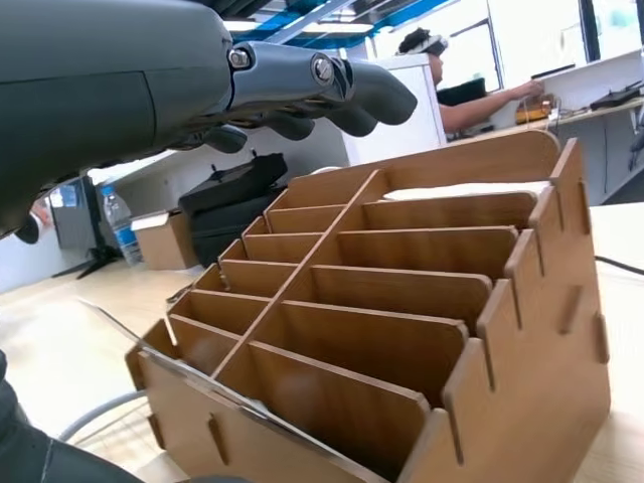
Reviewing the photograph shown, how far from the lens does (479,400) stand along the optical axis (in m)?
0.134

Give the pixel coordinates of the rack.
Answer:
[388, 303]

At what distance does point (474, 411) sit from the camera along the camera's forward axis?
13.1 cm

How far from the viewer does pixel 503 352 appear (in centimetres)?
14.4

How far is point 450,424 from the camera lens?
0.406ft

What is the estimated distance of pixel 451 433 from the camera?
12.3 centimetres

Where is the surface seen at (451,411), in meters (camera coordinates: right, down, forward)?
(0.036, 0.047, 0.123)

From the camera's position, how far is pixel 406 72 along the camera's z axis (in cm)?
61.3

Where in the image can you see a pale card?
[459, 190]

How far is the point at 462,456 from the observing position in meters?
0.127

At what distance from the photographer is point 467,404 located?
12.8 cm
